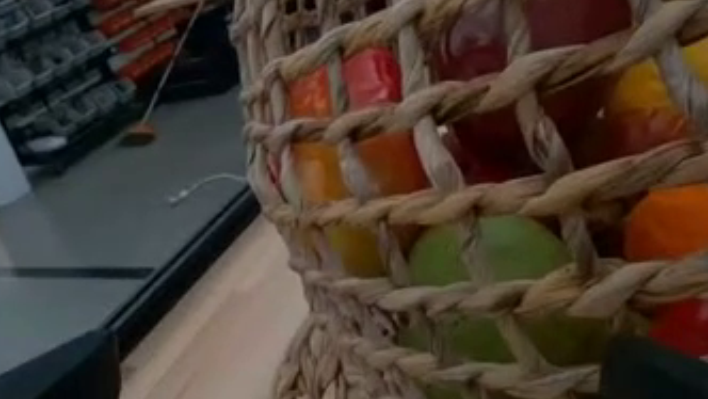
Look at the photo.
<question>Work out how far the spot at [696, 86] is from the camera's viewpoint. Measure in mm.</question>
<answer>135 mm.</answer>
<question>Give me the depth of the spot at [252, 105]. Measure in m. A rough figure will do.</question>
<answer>The camera is 0.24 m from the spot at [252, 105].</answer>
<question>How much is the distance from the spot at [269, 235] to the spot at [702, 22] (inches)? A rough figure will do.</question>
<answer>My estimate is 17 in.</answer>
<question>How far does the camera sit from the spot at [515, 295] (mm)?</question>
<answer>Somewhere near 158 mm.</answer>
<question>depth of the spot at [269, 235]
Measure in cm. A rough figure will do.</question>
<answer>It's 53 cm away.</answer>
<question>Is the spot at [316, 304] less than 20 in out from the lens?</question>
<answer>yes</answer>
